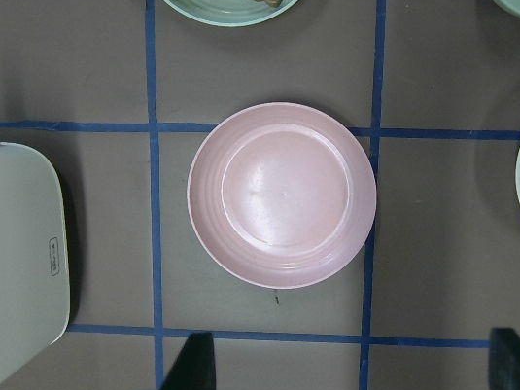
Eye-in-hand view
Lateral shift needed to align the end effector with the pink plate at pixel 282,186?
For the pink plate at pixel 282,186: 5.0 cm to the left.
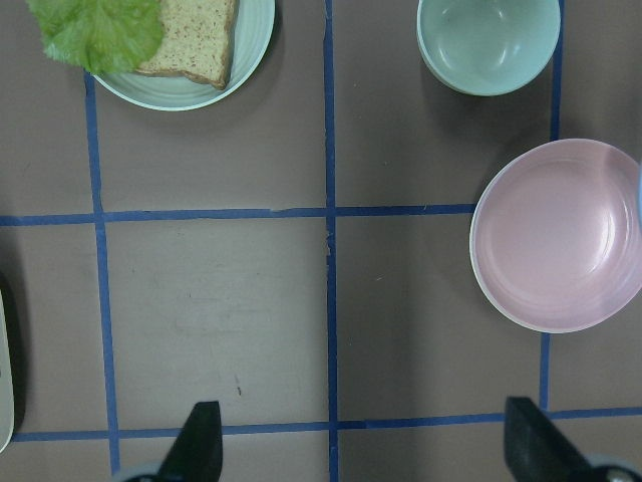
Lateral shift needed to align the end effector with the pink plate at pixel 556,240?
For the pink plate at pixel 556,240: 23.7 cm to the right.
